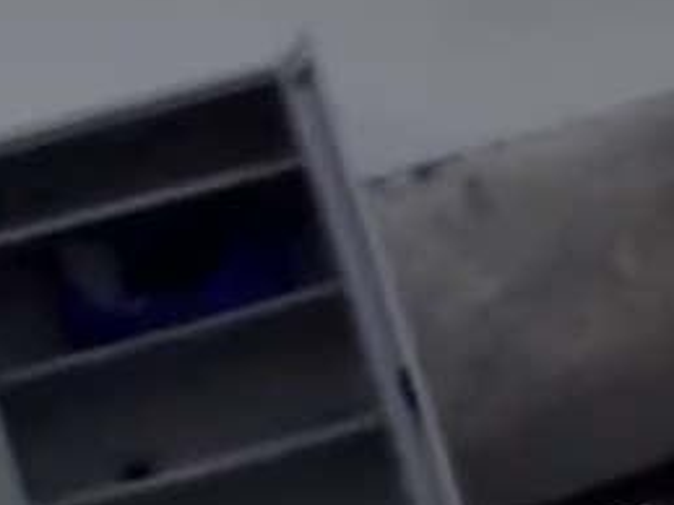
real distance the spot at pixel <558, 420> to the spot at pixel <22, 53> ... 1.809 m
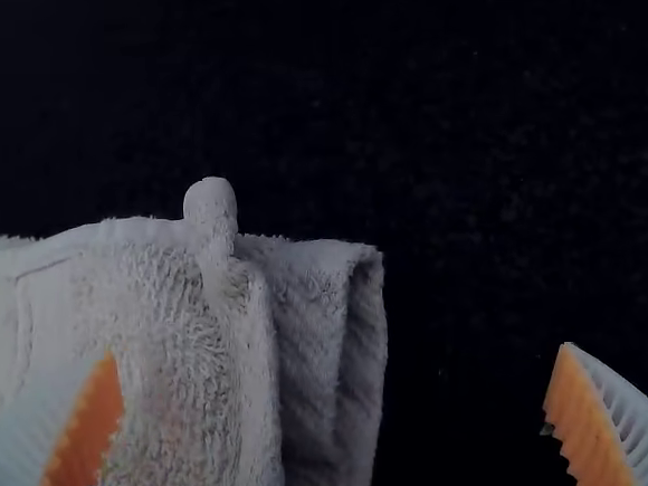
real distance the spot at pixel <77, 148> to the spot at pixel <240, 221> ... 0.075 m
